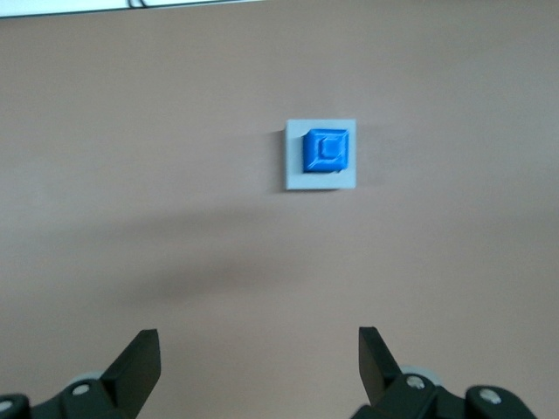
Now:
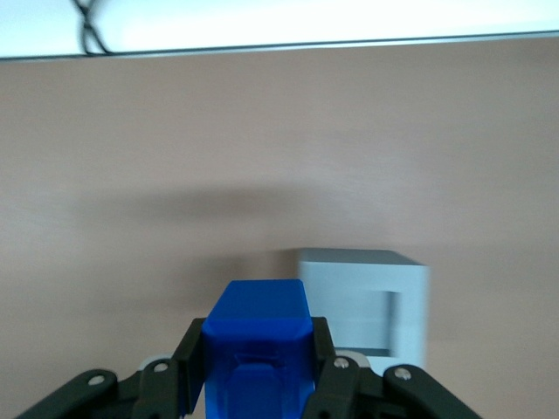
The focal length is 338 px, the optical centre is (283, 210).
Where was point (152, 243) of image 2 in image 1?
[184, 130]
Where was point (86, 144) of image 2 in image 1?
[133, 66]
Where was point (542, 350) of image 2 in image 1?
[436, 184]
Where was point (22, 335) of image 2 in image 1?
[100, 198]
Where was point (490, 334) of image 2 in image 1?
[404, 176]
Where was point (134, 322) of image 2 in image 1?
[176, 184]
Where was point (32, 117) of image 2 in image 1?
[94, 49]
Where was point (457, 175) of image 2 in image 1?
[378, 75]
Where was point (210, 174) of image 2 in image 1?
[219, 82]
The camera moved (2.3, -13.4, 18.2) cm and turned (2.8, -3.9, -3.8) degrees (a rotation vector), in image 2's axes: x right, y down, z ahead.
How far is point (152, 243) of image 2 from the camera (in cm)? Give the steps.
Match in image 1: (184, 130)
Lens distortion: small
Corrected for the turn = (184, 130) rotated by (-2.8, 3.9, 3.8) degrees = (214, 143)
Shift in y = 143 - 243 = -100 px
Pixels from centre = 143 - 210 = -67 px
Depth = (focal length × move down - pixels from centre × move ahead) / shift = (338 × (-13.4) - (-67) × 18.2) / (-100) = (-4529.2 - (-1219.4)) / (-100) = -3309.8 / (-100) = 33.1 cm
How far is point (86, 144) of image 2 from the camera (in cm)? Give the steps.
Match in image 1: (133, 66)
Lens distortion: small
Corrected for the turn = (133, 66) rotated by (-2.8, 3.9, 3.8) degrees = (171, 80)
Shift in x = 171 - 86 = 85 px
Pixels from centre = 171 - 283 = -112 px
Depth = (focal length × move right - pixels from centre × move ahead) / shift = (338 × 2.3 - (-112) × 18.2) / 85 = (777.4 - (-2038.4)) / 85 = 2815.8 / 85 = 33.1 cm
